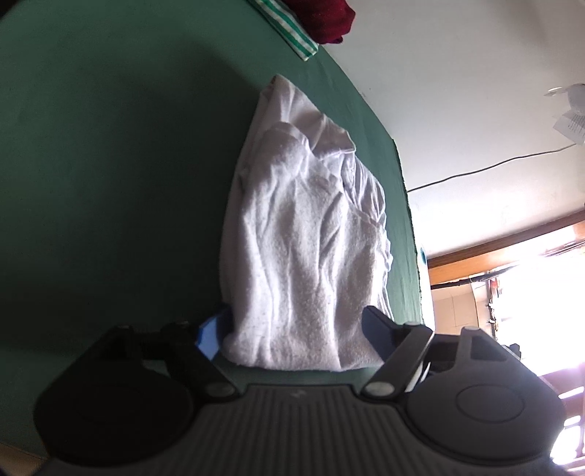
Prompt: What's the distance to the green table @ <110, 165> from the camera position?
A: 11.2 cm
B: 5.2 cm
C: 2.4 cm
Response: A

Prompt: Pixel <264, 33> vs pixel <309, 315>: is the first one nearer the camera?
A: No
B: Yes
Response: A

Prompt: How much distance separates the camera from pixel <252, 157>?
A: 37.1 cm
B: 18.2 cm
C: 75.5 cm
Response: B

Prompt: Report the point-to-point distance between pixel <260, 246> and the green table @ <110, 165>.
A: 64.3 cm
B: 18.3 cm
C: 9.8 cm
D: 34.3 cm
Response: C

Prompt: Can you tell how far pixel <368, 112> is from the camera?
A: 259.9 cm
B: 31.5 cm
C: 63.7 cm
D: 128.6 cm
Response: C

